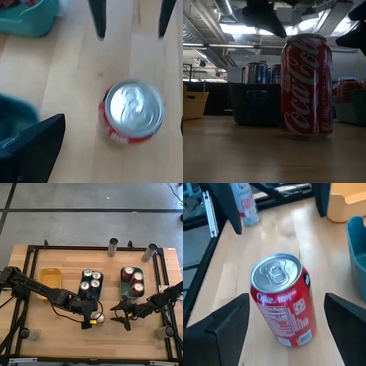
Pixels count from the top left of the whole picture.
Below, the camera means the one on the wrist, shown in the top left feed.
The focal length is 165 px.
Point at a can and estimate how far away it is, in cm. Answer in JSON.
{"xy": [133, 109], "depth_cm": 14.9}
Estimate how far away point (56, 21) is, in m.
0.327
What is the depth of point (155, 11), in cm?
35.1
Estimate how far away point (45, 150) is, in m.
0.079
